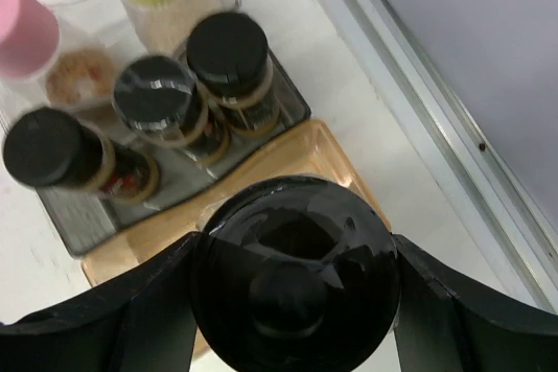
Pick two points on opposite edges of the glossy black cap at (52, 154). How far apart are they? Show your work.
Real size ~ 3.8 cm
Edges: (52, 109), (52, 186)
Size in the image = 186 - 109 = 77 px
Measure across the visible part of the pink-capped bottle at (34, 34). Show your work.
Real size ~ 4.5 cm
Edges: (3, 79), (52, 11)
Size in the image = sqrt((52 - 3)**2 + (79 - 11)**2) = 84 px
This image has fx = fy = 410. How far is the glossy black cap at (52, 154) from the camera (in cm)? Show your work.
Depth = focal length * real size / size in the image = 410 * 3.8 / 77 = 20.2 cm
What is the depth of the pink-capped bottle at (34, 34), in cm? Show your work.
Depth = focal length * real size / size in the image = 410 * 4.5 / 84 = 22.0 cm
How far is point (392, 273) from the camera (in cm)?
11.9
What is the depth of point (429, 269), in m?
0.105
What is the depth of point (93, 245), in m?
0.232
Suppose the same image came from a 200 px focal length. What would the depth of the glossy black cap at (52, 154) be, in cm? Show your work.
Depth = focal length * real size / size in the image = 200 * 3.8 / 77 = 9.9 cm
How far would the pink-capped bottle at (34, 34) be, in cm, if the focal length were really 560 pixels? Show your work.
Depth = focal length * real size / size in the image = 560 * 4.5 / 84 = 30.0 cm
